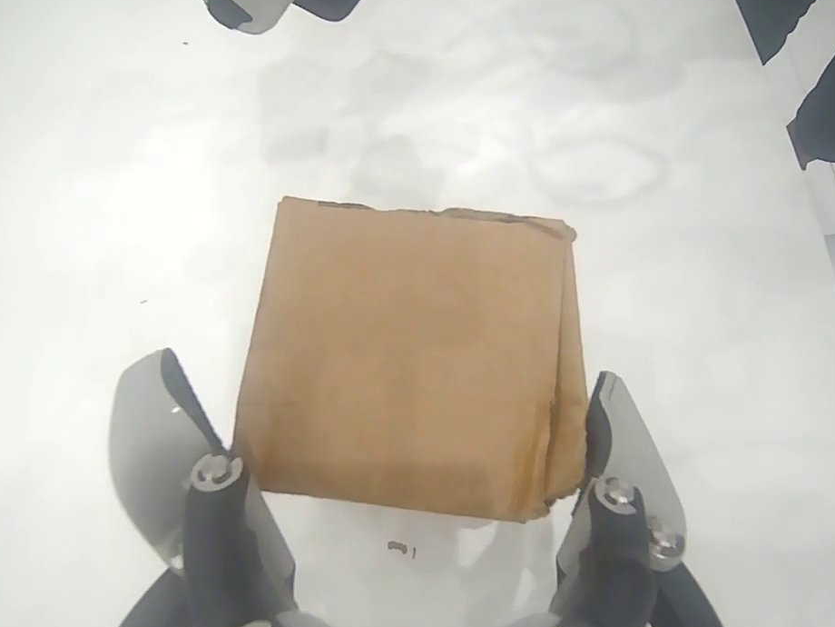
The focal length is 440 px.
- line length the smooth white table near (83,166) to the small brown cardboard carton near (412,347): 9.9 inches.
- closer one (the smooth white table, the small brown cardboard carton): The small brown cardboard carton.
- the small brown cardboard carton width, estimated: 3.3 inches.
